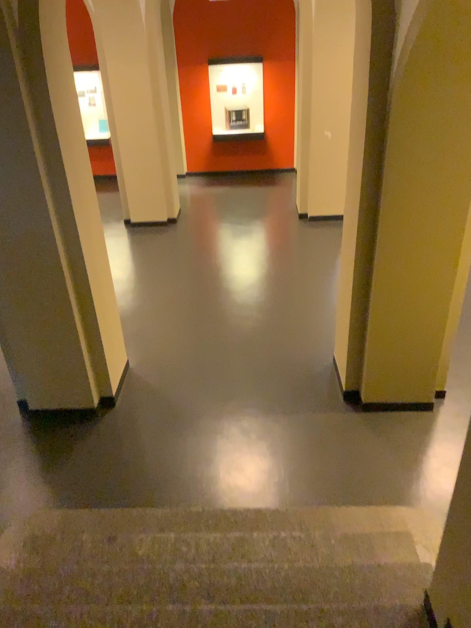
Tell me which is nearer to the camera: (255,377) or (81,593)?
(81,593)

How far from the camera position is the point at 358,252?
3.68 m

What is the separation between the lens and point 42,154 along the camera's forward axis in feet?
10.8

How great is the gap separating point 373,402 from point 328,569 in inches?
67.1

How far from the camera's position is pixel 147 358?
5.00 meters

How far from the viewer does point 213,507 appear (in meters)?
3.41

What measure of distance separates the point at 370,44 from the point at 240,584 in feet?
9.81

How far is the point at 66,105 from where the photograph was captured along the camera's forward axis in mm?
3318

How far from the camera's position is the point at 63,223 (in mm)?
3537

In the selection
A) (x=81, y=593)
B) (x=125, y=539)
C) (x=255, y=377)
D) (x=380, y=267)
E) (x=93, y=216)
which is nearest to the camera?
(x=81, y=593)

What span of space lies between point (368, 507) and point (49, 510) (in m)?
2.10

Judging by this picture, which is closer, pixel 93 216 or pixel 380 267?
pixel 380 267

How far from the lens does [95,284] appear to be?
13.1ft

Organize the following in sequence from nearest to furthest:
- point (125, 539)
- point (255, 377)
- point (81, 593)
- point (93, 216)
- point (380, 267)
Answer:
1. point (81, 593)
2. point (125, 539)
3. point (380, 267)
4. point (93, 216)
5. point (255, 377)

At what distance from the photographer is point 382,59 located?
9.91 feet

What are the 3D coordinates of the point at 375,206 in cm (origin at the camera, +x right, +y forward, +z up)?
(95, 352, 68)

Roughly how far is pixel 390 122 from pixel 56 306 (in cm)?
252

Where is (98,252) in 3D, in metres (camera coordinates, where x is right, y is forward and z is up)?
(-1.06, 4.05, 0.42)

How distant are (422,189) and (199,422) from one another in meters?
2.40

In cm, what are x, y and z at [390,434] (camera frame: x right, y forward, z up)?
(118, 397, -96)

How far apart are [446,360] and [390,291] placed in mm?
824

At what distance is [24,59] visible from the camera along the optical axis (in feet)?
9.94

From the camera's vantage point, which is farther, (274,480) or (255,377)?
(255,377)
